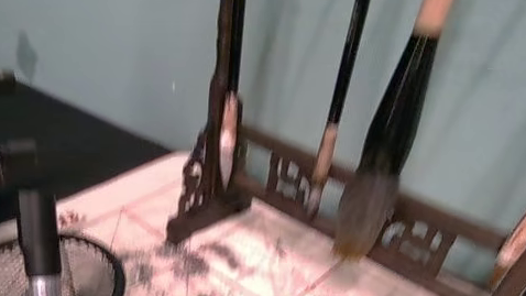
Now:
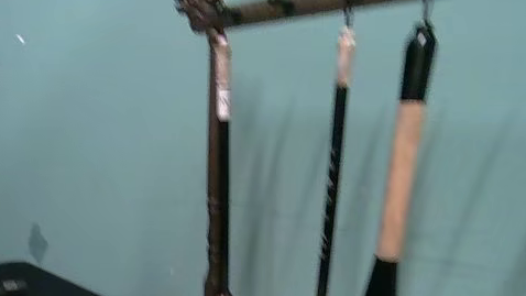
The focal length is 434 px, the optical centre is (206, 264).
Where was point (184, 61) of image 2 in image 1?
out of view
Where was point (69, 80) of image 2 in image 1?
out of view
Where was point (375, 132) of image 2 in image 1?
out of view
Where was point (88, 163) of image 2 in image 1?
out of view
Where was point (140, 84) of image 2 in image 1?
out of view
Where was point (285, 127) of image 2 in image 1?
out of view
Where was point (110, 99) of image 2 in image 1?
out of view
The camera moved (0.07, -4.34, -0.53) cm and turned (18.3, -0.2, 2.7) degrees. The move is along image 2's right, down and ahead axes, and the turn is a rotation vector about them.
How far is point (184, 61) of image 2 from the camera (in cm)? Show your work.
Same point in image 1: out of view, so can't triangulate
Depth ≈ 46.0 cm
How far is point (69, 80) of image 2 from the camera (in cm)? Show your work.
Same point in image 1: out of view, so can't triangulate
Depth ≈ 57.7 cm
